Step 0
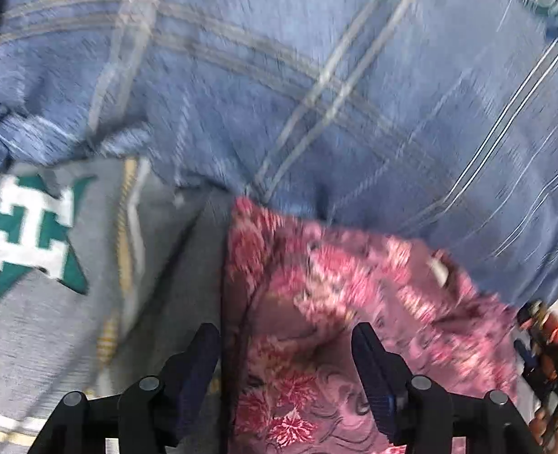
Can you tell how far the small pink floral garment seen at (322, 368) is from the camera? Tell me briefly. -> Approximately 0.125 m.
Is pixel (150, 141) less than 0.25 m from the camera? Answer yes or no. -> yes
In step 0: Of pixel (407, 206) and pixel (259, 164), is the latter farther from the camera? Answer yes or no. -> no
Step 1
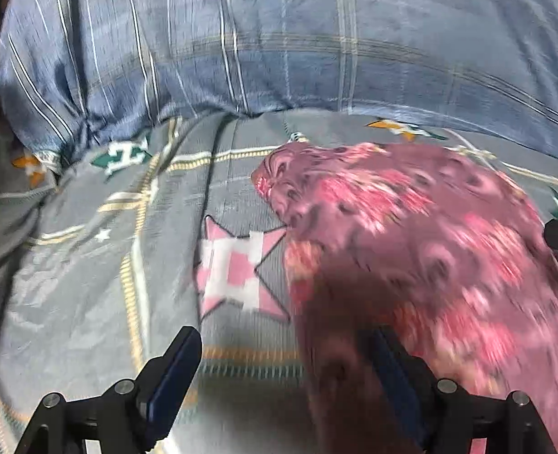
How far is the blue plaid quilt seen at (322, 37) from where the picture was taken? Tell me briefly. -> Estimated at 0.265 m.
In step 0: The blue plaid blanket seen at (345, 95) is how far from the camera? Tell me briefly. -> Roughly 0.134 m.
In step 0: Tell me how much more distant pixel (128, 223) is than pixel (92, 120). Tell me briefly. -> 0.038 m, approximately.
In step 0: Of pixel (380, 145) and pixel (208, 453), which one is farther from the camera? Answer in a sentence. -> Pixel (380, 145) is the farther one.
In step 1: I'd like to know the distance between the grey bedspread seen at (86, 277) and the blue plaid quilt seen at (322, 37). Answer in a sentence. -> They're about 0.339 m apart.
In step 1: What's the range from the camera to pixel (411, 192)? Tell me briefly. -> Around 0.153 m.
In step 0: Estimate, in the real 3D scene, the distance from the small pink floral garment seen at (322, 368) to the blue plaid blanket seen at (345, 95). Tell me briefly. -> Roughly 0.141 m.
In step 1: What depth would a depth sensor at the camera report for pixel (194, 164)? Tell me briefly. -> About 0.246 m from the camera.
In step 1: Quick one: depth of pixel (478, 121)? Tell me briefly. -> Somewhere near 0.276 m.
